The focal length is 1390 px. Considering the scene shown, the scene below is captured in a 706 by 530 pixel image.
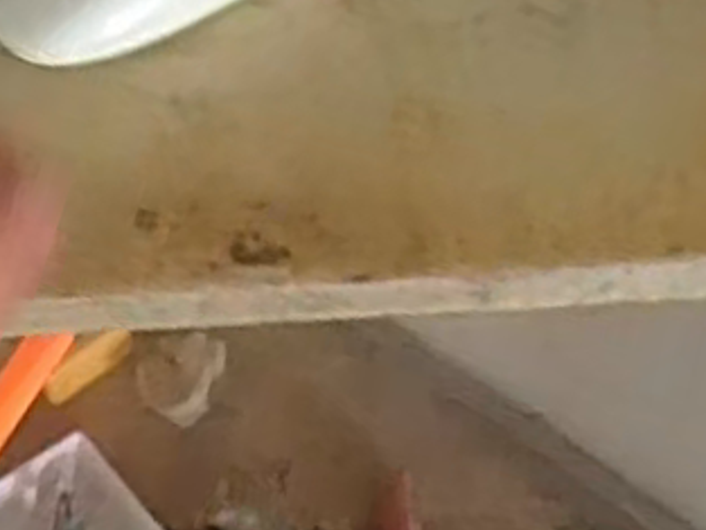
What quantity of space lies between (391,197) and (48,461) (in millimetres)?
478

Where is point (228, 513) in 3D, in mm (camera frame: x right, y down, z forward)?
(-69, 136, 781)

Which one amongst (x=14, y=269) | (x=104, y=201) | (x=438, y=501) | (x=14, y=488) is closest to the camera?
(x=14, y=269)

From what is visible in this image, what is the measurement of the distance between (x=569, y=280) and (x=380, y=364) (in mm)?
550

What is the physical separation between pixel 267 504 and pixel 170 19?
0.52 meters

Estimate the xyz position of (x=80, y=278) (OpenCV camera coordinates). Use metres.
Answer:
(-0.060, 0.003, 0.304)

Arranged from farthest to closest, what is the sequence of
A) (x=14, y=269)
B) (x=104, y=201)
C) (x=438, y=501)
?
(x=438, y=501)
(x=104, y=201)
(x=14, y=269)

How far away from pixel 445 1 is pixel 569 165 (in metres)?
0.06

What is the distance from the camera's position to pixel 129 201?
0.31 meters

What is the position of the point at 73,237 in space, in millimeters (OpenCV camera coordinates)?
(-62, -6, 305)

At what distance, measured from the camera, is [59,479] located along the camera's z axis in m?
0.74

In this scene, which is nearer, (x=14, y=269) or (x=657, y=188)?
(x=14, y=269)

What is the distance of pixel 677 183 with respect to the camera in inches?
12.56

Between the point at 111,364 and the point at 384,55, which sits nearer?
the point at 384,55

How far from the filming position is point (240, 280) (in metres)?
0.30

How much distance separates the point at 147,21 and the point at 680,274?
132mm

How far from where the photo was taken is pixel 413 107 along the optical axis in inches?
13.09

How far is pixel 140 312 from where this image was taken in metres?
0.30

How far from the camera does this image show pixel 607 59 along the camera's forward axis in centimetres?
33.9

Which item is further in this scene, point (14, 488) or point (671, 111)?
point (14, 488)

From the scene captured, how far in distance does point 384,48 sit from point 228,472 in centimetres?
50.9

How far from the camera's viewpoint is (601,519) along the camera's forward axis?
0.78 m

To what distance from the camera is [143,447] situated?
81.4 centimetres
